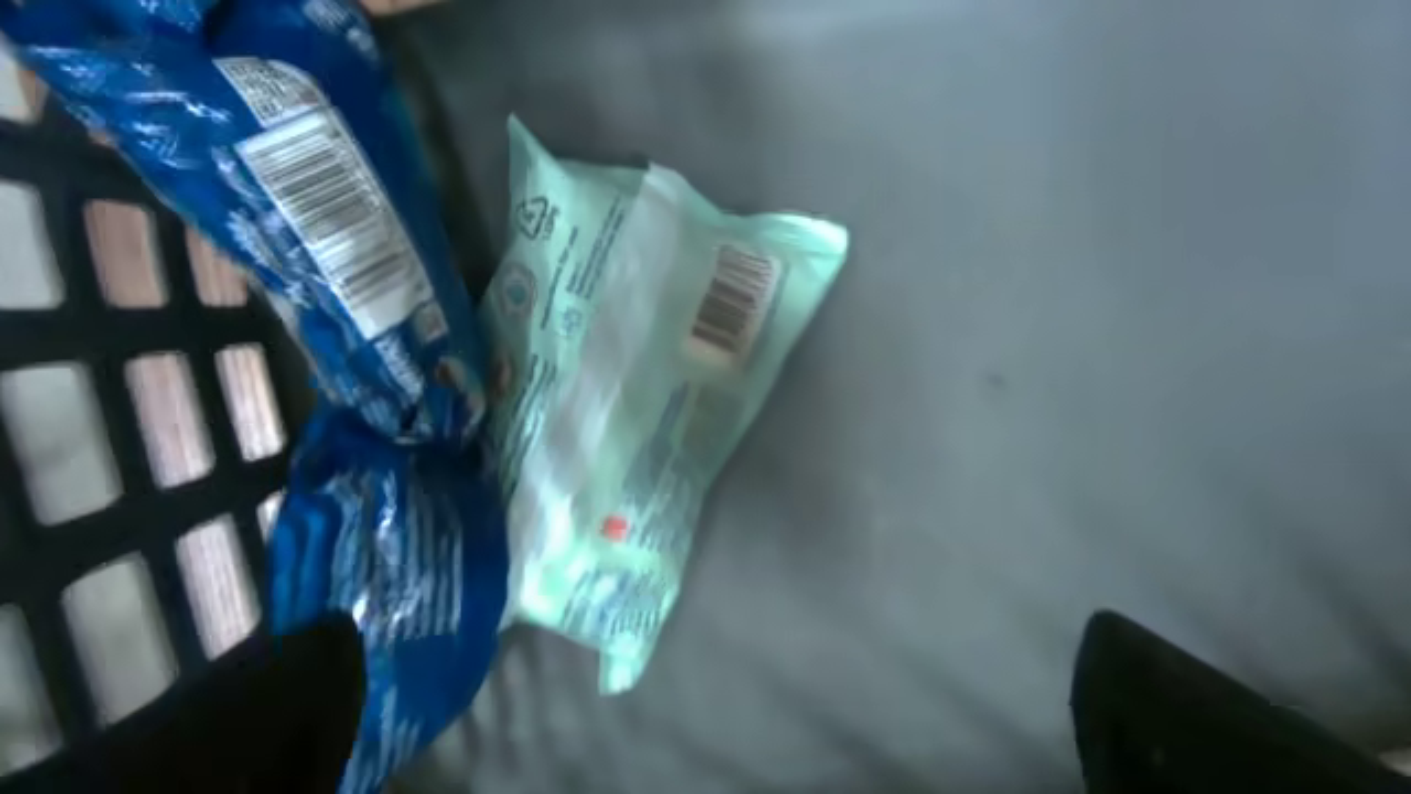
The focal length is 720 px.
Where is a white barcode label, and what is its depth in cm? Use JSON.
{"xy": [316, 177], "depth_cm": 12.0}
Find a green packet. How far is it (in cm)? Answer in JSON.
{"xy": [653, 296], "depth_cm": 15.8}
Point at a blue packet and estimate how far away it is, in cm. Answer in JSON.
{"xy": [237, 91], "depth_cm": 11.1}
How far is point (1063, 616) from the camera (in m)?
0.201
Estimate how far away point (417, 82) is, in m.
0.178
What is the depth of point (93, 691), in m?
0.119
